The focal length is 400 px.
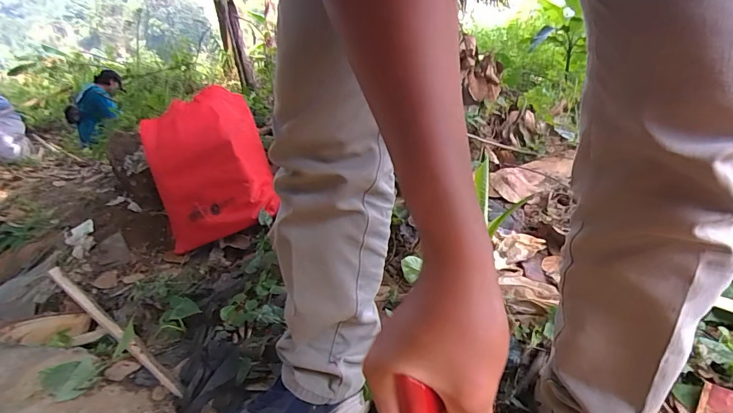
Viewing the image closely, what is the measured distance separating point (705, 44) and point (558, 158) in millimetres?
972

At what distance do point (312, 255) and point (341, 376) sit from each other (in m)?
0.20

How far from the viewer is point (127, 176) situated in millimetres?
1365

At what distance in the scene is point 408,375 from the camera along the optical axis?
215 millimetres

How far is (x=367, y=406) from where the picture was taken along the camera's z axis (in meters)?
0.64

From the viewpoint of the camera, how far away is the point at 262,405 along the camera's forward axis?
1.825 ft

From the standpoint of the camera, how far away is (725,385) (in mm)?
599

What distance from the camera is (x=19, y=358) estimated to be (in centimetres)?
85.8

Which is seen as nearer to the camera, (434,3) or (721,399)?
(434,3)

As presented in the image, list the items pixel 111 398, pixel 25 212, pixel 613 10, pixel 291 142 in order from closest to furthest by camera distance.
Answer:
pixel 613 10 → pixel 291 142 → pixel 111 398 → pixel 25 212

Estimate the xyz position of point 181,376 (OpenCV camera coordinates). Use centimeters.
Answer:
(-35.1, 32.3, 74.4)

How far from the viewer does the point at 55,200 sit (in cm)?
195.6

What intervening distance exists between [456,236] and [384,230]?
0.980 feet

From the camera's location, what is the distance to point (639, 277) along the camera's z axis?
37.9 cm

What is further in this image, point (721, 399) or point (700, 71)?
point (721, 399)

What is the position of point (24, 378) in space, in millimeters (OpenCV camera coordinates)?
(-687, 347, 794)

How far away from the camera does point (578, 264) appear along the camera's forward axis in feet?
1.40

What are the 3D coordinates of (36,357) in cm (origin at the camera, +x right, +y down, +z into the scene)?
(-70.9, 32.6, 85.1)

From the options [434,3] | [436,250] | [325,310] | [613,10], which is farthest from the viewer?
[325,310]

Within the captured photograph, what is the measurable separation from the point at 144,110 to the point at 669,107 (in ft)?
6.32

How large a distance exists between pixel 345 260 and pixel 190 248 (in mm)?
966

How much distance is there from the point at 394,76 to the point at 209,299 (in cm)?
83.1

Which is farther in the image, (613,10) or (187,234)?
(187,234)
